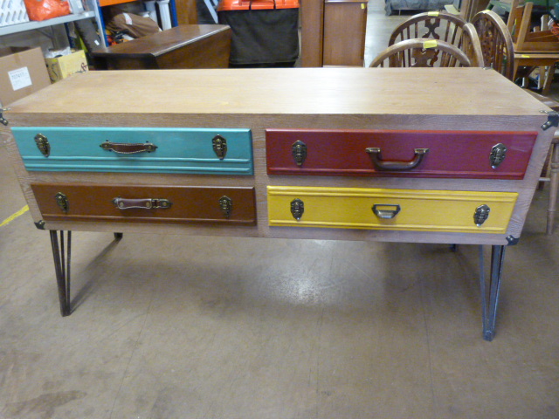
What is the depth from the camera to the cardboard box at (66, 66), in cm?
302.3
